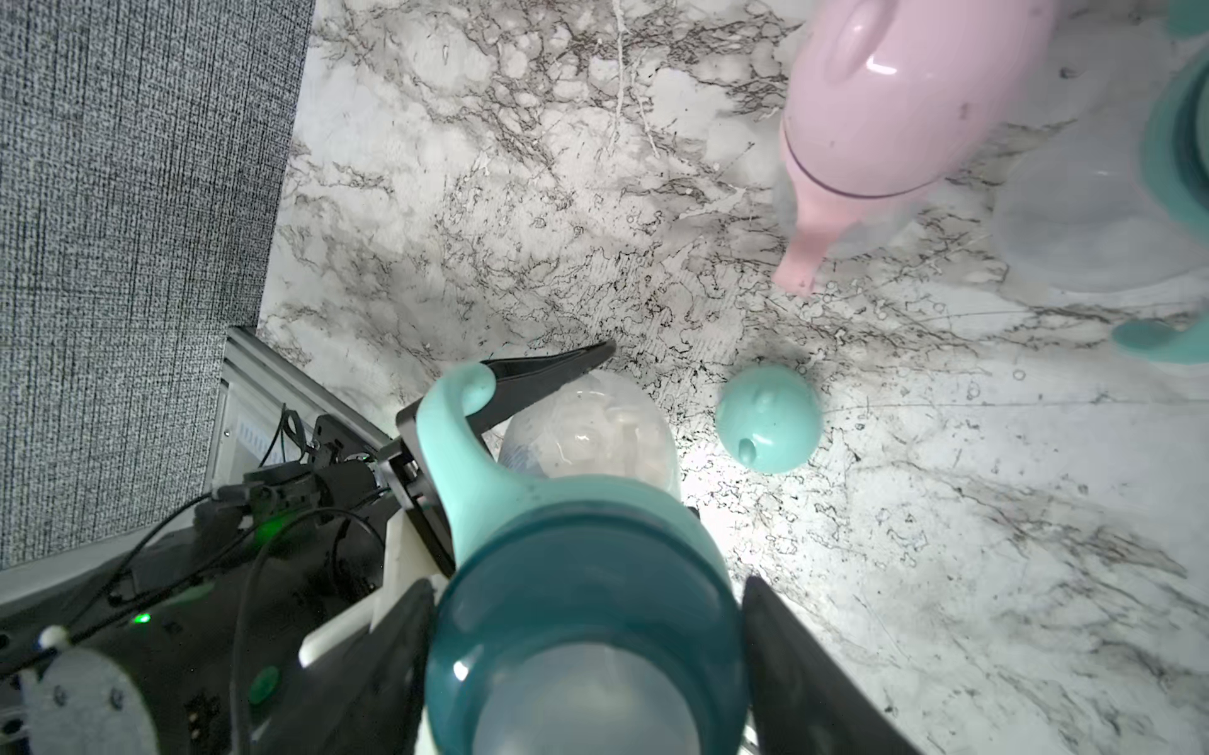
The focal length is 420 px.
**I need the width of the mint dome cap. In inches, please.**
2.5

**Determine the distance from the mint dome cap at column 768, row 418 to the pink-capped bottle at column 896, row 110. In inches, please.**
6.7

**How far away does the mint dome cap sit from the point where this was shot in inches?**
10.2

